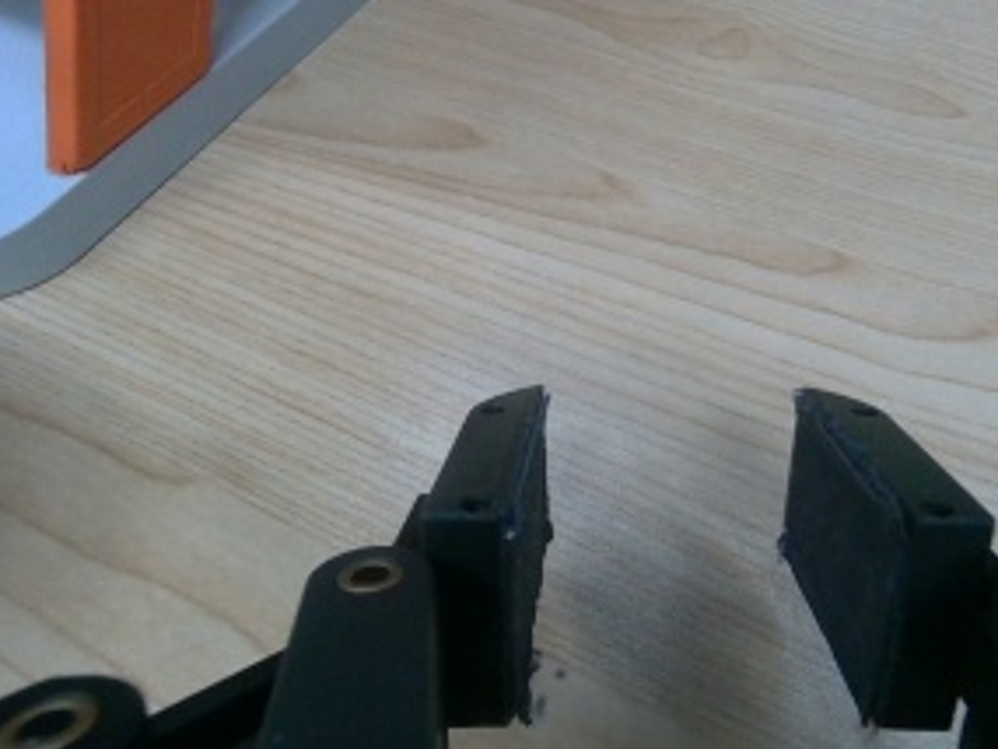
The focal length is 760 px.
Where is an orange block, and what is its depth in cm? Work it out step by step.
Position in the image: (127, 57)
Opposite edges: (47, 87), (190, 87)
Size in pixels = 190 − 47 = 143 px
Physical size ≈ 2.6 cm
Distance from the camera = focal length × physical size / size in pixels = 760 × 2.6 / 143 = 13.8 cm
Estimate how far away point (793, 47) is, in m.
0.190
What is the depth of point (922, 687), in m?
0.076
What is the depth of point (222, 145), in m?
0.170
